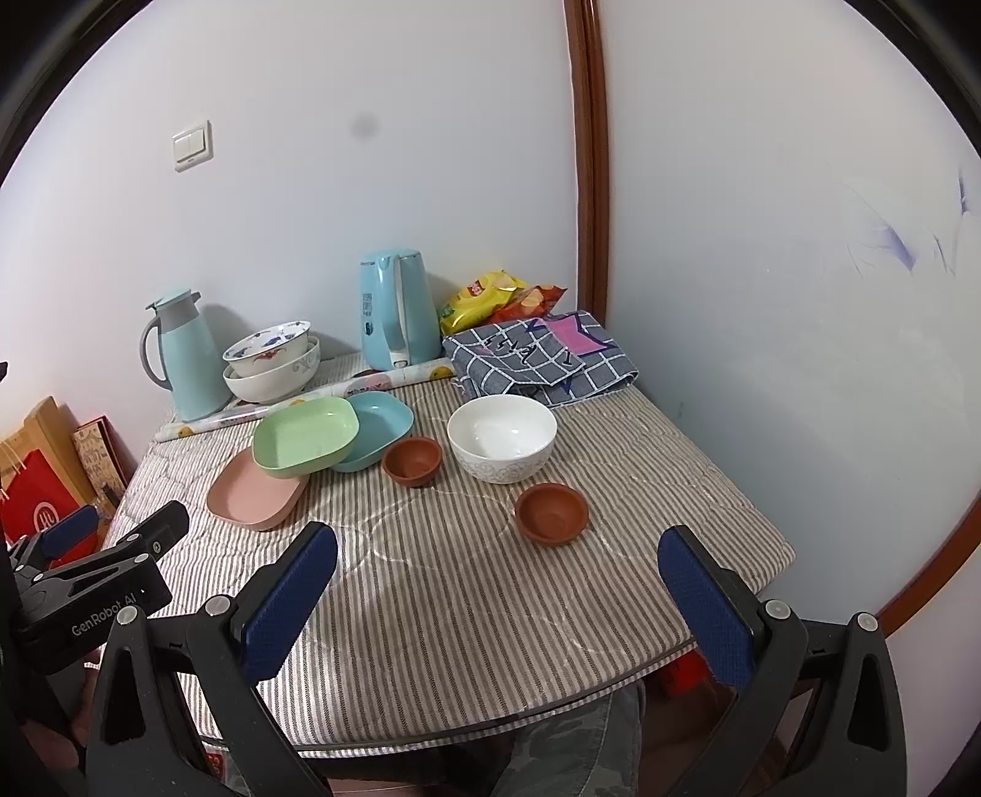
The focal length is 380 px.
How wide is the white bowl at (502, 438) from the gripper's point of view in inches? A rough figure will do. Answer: Approximately 5in
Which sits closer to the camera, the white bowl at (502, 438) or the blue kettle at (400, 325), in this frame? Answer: The white bowl
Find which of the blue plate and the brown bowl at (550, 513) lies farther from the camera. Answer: The blue plate
